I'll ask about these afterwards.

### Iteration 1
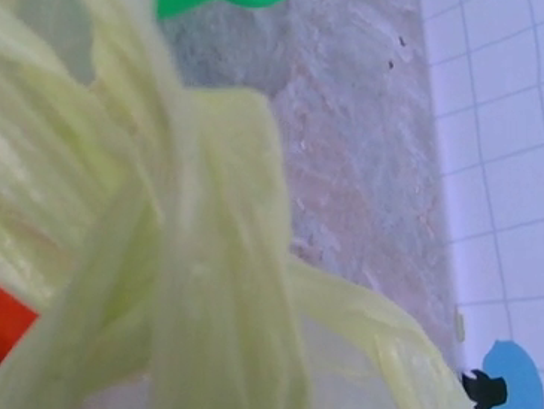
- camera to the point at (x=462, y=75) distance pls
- 70.2 cm.
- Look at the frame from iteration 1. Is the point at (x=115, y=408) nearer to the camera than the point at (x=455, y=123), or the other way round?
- The point at (x=115, y=408).

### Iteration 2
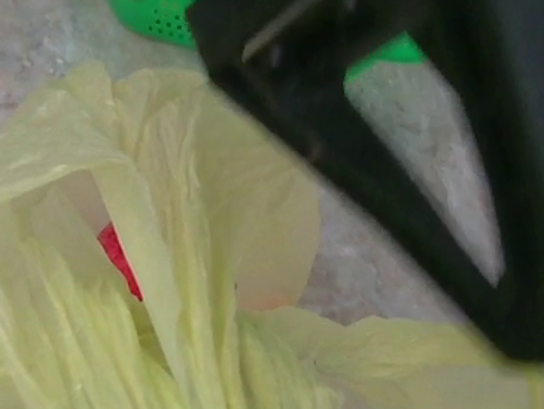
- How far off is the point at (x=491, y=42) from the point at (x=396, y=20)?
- 1.5 cm.
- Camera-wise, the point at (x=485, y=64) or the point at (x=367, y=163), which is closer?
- The point at (x=485, y=64).
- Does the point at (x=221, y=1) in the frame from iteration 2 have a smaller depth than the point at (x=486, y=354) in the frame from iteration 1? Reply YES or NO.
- YES.
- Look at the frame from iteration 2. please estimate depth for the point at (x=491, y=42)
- 7.4 cm.
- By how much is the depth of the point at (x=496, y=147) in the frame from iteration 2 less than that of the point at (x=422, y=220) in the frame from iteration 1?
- 51.3 cm.
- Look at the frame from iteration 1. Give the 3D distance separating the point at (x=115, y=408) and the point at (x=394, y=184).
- 35.7 cm.
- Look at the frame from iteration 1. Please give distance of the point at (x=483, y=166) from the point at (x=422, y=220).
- 11.4 cm.
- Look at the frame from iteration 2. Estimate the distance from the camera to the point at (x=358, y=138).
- 10.9 cm.
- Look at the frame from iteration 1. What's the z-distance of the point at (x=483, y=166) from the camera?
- 65.4 cm.
